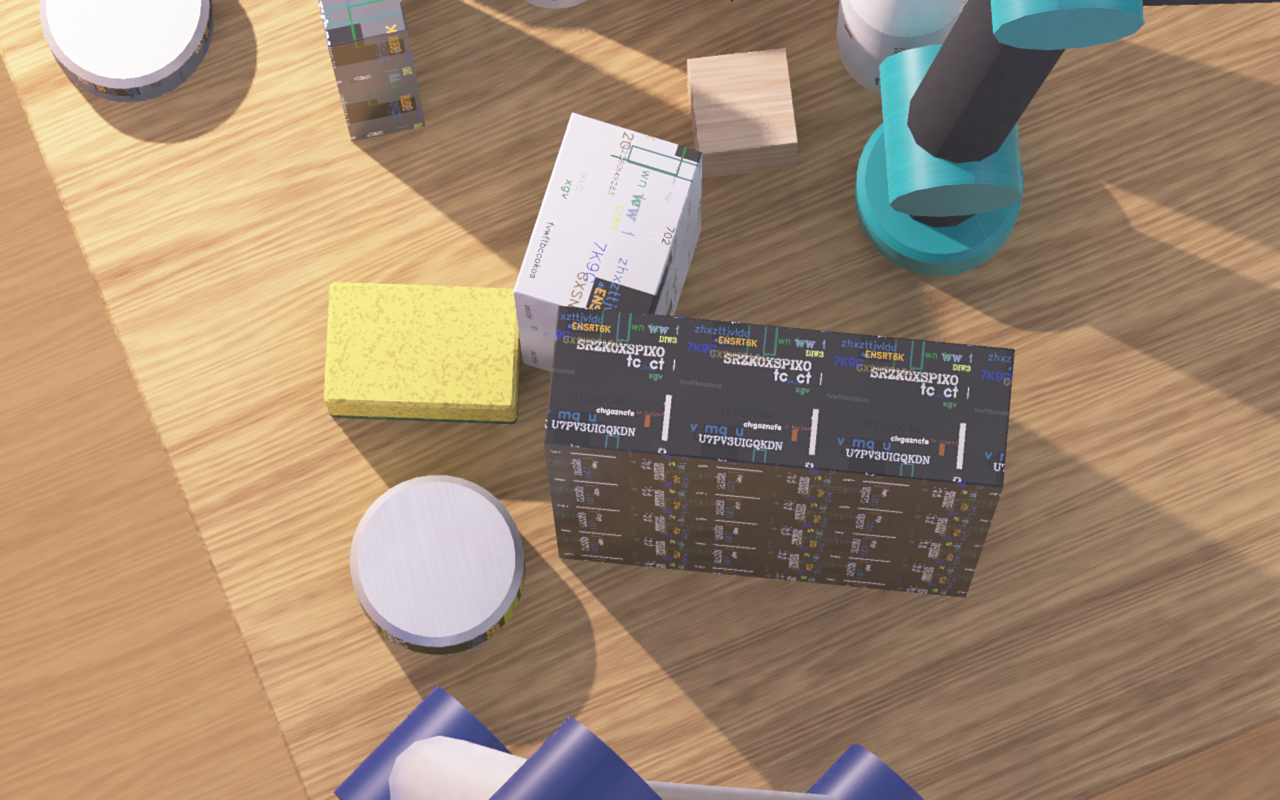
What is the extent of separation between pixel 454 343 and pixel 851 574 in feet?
0.740

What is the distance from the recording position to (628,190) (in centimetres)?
236.0

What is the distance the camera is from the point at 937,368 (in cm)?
220.5

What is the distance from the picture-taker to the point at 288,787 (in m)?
3.127

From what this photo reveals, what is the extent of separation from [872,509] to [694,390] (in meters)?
0.121

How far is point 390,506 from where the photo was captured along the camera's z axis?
245.6 centimetres

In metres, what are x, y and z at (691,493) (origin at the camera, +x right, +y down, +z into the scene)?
(0.023, 0.042, 2.281)

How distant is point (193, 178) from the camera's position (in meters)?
2.526

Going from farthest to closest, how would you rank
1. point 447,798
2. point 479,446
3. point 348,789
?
point 479,446 → point 348,789 → point 447,798

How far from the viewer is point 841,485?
7.305 ft

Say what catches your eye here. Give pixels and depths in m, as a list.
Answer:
- box [609, 231]: 2.356 m

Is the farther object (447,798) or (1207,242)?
(1207,242)

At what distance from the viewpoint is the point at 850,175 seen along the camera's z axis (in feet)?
8.281

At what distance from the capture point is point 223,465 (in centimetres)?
249.6

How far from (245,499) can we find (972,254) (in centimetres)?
38.0

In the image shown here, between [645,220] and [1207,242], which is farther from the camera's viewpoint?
[1207,242]

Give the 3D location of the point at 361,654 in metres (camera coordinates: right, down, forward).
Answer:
(-0.137, 0.125, 2.476)

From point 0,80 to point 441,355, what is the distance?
32.93 inches
